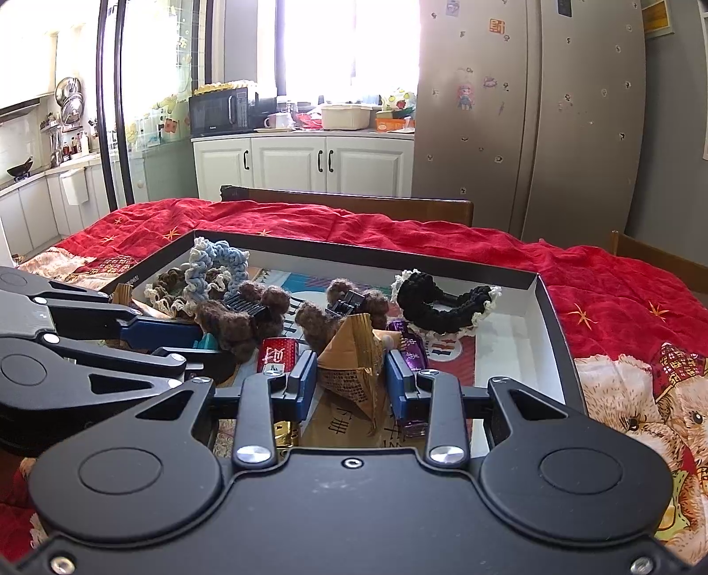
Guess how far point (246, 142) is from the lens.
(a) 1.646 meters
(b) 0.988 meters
a
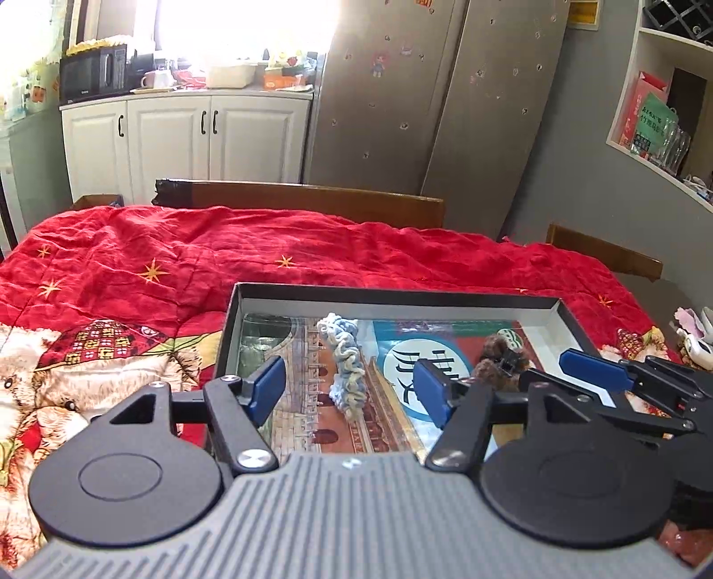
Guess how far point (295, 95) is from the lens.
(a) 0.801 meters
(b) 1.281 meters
b
